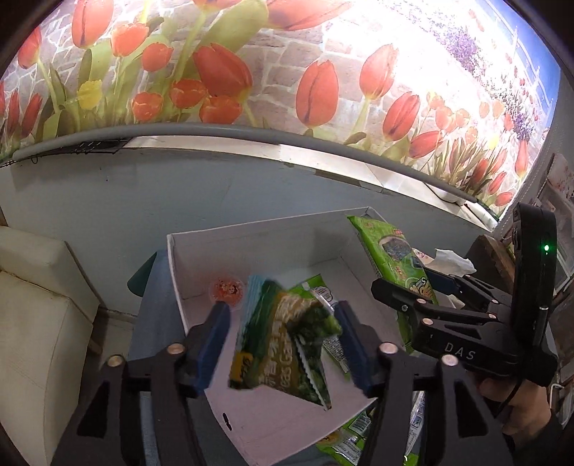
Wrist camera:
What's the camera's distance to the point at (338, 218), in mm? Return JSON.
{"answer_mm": 300}
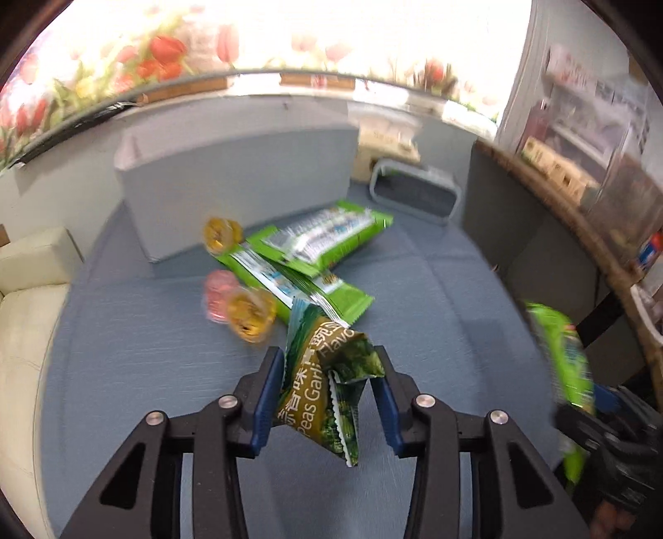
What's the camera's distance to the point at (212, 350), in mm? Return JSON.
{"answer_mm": 191}
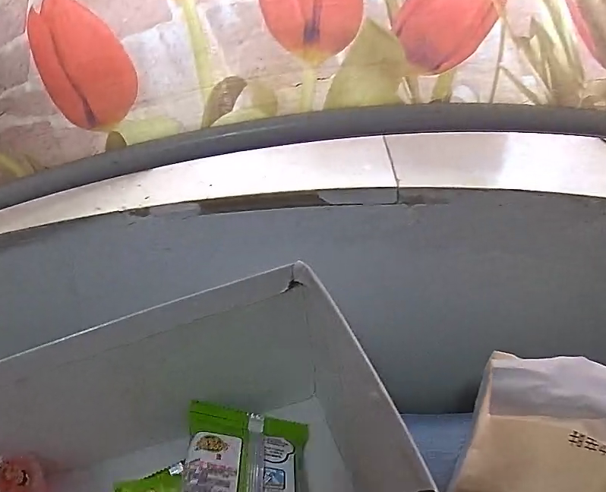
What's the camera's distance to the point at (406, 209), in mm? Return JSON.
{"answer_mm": 324}
